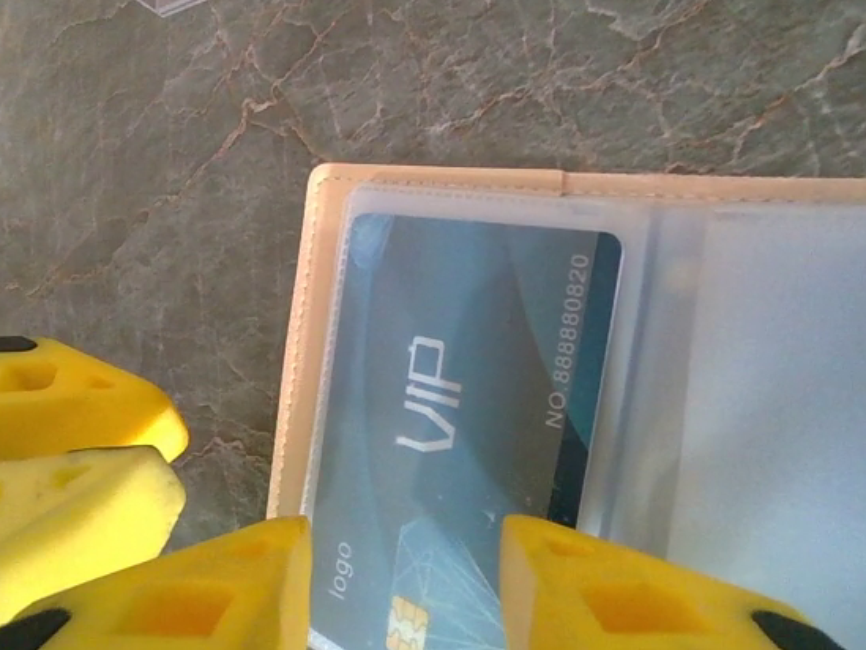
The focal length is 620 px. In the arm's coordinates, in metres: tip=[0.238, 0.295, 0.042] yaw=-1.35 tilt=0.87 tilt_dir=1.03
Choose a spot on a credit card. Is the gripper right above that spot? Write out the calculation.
Credit card: at (447, 398)
Spot straight below the gripper: (466, 526)
Error right in the picture ≈ -0.003 m
Error up in the picture ≈ 0.022 m
Picture right, in the arm's axes = (cos(yaw), sin(yaw)) = (cos(-1.35), sin(-1.35)) = (0.219, -0.976)
Picture up, in the arm's axes = (-sin(yaw), cos(yaw)) = (0.976, 0.219)
Move = error right · picture right + error up · picture up = -0.003 · (0.219, -0.976) + 0.022 · (0.976, 0.219) = (0.021, 0.008) m
New position = tip + move = (0.238, 0.295) + (0.021, 0.008) = (0.259, 0.303) m
Length of the move = √(0.021² + 0.008²) = 0.022 m
Lined up (within 0.02 m)? 0.022 ≥ 0.02, so no
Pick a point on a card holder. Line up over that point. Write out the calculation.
Card holder: at (292, 415)
Spot straight below the gripper: (466, 526)
Error right in the picture ≈ -0.055 m
Error up in the picture ≈ 0.016 m
Picture right, in the arm's axes = (cos(yaw), sin(yaw)) = (cos(-1.35), sin(-1.35)) = (0.219, -0.976)
Picture up, in the arm's axes = (-sin(yaw), cos(yaw)) = (0.976, 0.219)
Move = error right · picture right + error up · picture up = -0.055 · (0.219, -0.976) + 0.016 · (0.976, 0.219) = (0.004, 0.057) m
New position = tip + move = (0.238, 0.295) + (0.004, 0.057) = (0.242, 0.352) m
Length of the move = √(0.004² + 0.057²) = 0.057 m
Lined up to begin with (within 0.02 m)? 0.057 ≥ 0.02, so no
